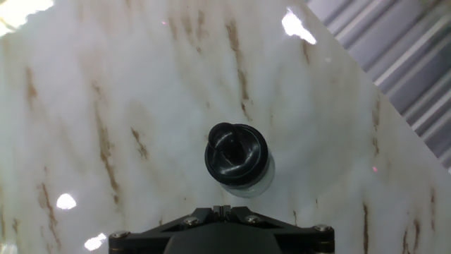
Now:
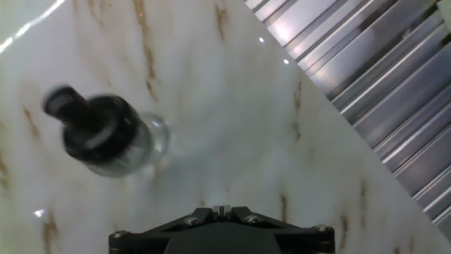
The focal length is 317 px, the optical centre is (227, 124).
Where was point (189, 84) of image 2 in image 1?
[279, 104]
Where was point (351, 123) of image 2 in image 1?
[421, 136]
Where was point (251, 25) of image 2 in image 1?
[333, 48]
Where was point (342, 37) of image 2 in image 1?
[414, 59]
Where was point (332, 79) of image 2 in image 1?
[405, 97]
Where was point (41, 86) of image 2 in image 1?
[147, 109]
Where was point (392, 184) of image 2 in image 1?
out of view
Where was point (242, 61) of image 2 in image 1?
[326, 83]
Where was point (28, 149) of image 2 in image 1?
[135, 167]
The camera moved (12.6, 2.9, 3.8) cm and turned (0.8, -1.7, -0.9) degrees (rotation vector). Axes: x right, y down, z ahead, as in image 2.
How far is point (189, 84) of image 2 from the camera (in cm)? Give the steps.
Match in image 1: (279, 104)
Lens distortion: small
Corrected for the turn = (279, 104) rotated by (-0.8, 1.7, 0.9) degrees = (289, 109)
Parallax in x = 289 - 189 = 100 px
Pixels from centre = 289 - 227 = 62 px
Depth = (focal length * move right - pixels from centre * move ahead) / parallax = (317 * 12.6 - 62 * 3.8) / 100 = (3994.2 - 235.6) / 100 = 3758.6 / 100 = 37.6 cm
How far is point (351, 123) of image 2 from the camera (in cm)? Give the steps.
Match in image 1: (421, 136)
Lens distortion: small
Corrected for the turn = (421, 136) rotated by (-0.8, 1.7, 0.9) degrees = (434, 144)
Parallax in x = 434 - 351 = 83 px
Pixels from centre = 434 - 227 = 207 px
Depth = (focal length * move right - pixels from centre * move ahead) / parallax = (317 * 12.6 - 207 * 3.8) / 83 = (3994.2 - 786.6) / 83 = 3207.6 / 83 = 38.6 cm
